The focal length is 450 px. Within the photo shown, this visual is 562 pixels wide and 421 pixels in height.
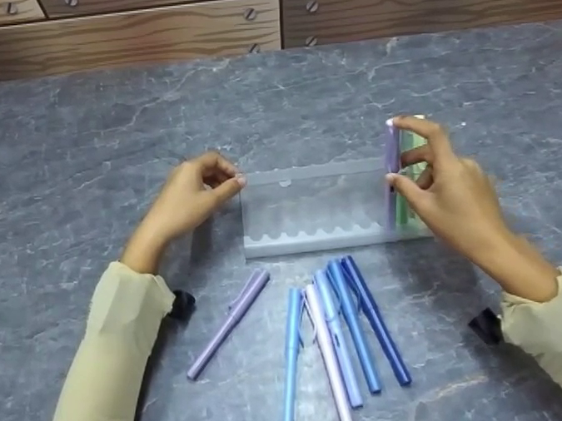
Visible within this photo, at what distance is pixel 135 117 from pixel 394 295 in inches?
17.32

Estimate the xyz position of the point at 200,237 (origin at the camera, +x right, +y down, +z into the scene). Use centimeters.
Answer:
(-10.1, 3.4, 56.3)

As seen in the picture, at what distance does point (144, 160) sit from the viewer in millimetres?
624

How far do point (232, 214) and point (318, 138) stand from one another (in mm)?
166

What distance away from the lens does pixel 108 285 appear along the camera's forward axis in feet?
1.401

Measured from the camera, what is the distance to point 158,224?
45.1cm

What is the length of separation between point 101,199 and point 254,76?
0.301 meters

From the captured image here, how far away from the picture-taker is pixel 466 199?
405mm

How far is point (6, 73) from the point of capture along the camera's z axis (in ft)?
2.346

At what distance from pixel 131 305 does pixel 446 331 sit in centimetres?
32.2

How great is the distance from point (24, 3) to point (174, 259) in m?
0.440

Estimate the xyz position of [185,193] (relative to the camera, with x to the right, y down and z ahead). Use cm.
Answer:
(-10.0, -1.8, 46.3)

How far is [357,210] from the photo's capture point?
575mm

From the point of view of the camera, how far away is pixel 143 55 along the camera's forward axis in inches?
28.26

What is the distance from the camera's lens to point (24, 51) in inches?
26.66

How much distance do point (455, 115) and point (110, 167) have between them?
489 millimetres

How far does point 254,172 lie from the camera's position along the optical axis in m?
0.607

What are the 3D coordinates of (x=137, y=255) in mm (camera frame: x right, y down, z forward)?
(-144, 45, 444)
